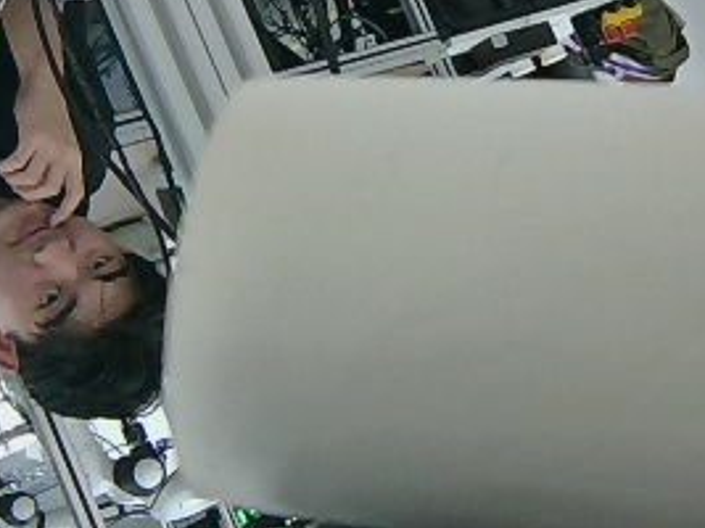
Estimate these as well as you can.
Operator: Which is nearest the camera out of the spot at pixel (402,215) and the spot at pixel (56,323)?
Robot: Of the spot at pixel (56,323) and the spot at pixel (402,215), the one nearer the lens is the spot at pixel (402,215).
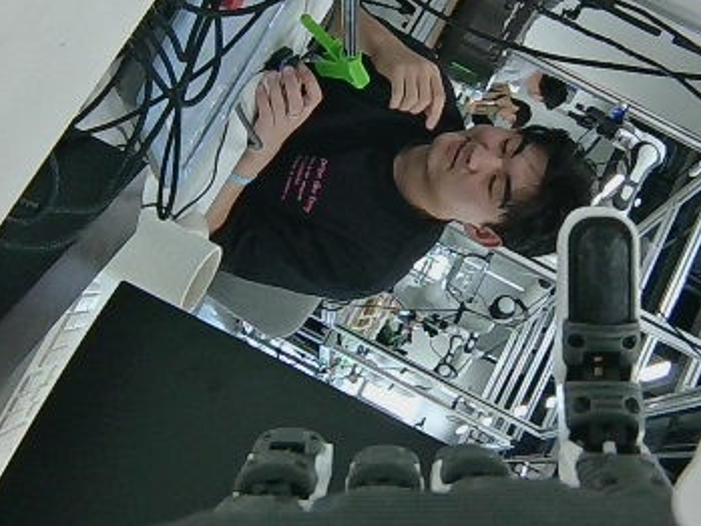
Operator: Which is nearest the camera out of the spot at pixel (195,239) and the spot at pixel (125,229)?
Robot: Of the spot at pixel (125,229) and the spot at pixel (195,239), the one nearer the lens is the spot at pixel (125,229).
